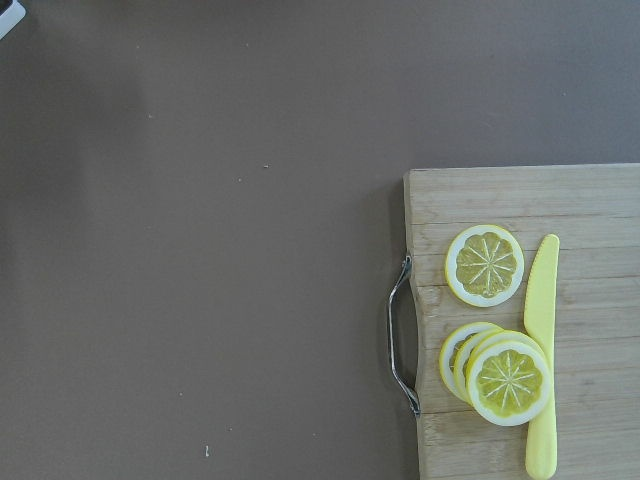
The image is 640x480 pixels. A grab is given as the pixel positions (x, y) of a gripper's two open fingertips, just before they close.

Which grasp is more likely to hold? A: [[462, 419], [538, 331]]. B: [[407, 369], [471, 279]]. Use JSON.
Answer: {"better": "A", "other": "misses"}

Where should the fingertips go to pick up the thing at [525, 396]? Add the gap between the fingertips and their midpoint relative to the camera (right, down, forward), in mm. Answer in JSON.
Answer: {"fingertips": [[475, 430], [520, 318]], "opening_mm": 86, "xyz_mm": [128, 94, 335]}

